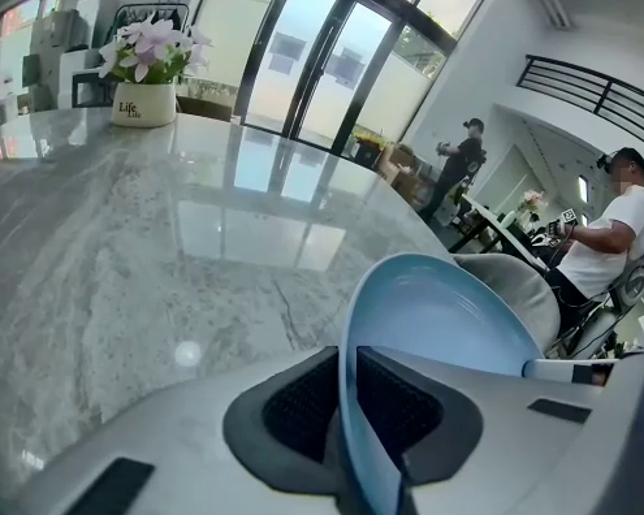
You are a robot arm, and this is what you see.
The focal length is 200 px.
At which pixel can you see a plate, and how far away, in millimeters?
<441, 321>, 146 mm
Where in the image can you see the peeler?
Peeler not found.
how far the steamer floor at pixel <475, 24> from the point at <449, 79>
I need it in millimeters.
Steamer floor not visible.
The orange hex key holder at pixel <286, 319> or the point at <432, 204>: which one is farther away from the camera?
Not found.
